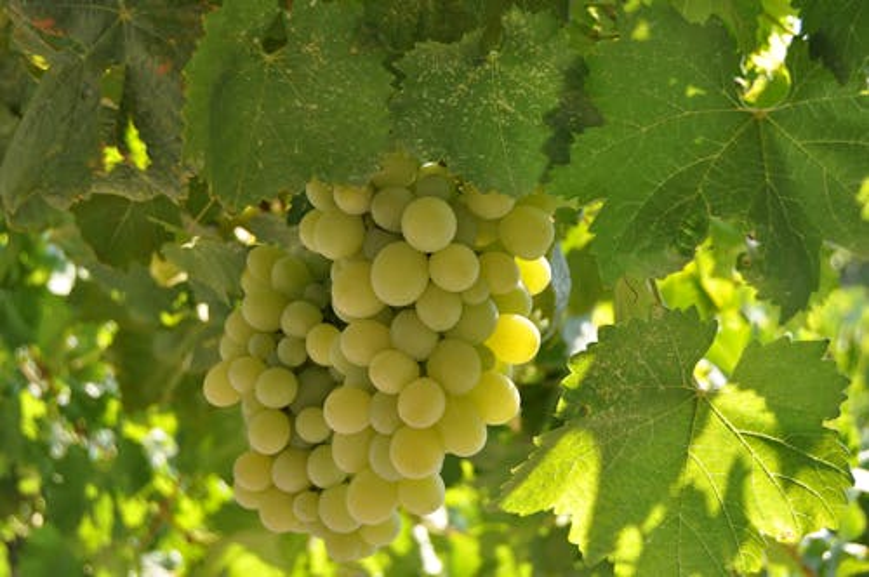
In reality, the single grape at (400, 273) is 2 cm wide.
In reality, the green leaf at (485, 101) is 7 cm wide.
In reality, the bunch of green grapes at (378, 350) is 11 cm wide.
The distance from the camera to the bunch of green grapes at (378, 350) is 59 cm.
